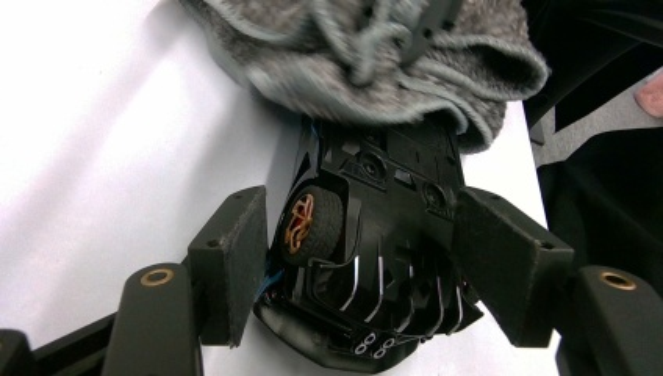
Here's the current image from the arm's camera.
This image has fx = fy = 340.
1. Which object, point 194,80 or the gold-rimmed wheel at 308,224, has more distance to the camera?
Point 194,80
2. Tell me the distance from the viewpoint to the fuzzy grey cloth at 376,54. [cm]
11.4 cm
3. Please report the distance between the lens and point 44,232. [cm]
10.5 cm
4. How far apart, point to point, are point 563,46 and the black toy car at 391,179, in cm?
37.8 cm
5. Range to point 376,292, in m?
0.080 m
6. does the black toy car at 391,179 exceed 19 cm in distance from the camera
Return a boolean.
False
